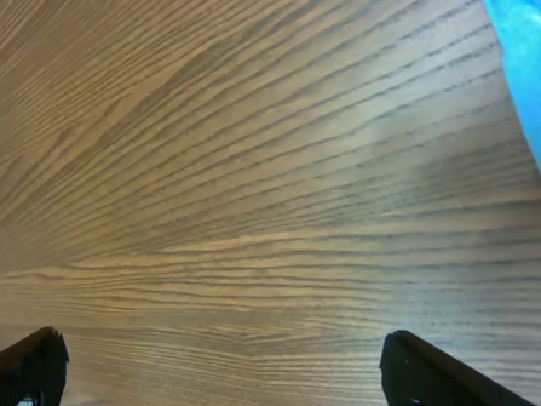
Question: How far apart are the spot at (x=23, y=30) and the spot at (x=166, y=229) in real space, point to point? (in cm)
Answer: Best guess: 21.4 cm.

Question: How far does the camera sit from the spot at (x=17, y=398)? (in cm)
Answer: It's about 6.9 cm away.

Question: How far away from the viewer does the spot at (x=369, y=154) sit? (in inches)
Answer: Its depth is about 8.3 in.

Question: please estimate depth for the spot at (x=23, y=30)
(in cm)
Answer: Somewhere near 31.3 cm.

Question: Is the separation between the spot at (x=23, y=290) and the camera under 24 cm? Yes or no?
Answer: No

